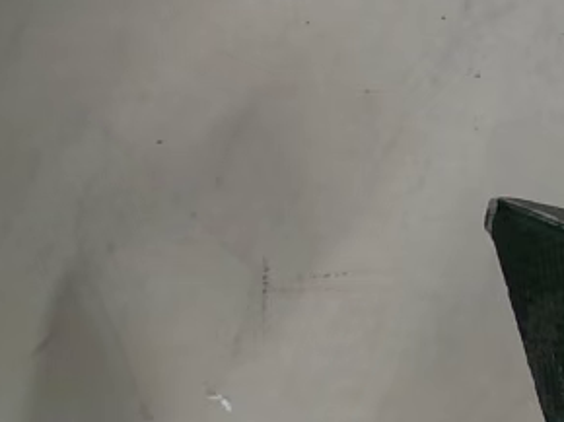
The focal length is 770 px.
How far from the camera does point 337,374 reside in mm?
141

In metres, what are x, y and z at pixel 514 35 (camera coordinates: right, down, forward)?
(0.050, -0.039, 0.176)

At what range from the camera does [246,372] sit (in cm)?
13.7

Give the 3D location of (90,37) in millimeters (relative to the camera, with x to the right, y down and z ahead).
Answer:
(-39, -35, 150)

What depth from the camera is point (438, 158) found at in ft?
0.527

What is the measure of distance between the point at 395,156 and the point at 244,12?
0.142 ft

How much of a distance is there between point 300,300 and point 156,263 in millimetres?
27

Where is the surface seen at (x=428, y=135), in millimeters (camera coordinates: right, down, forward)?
(29, -16, 162)

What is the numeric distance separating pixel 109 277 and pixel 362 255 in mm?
47

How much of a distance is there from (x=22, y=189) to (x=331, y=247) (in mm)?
59

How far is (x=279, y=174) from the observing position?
0.496 ft

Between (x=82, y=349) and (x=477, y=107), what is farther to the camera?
(x=477, y=107)

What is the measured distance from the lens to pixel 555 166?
0.166m

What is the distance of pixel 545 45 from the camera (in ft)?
0.579

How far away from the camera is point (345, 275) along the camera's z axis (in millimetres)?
147

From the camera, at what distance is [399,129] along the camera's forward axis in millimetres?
161

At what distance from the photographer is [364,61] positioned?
16.5 centimetres

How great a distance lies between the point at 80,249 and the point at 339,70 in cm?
6.6

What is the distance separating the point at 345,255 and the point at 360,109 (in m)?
0.031
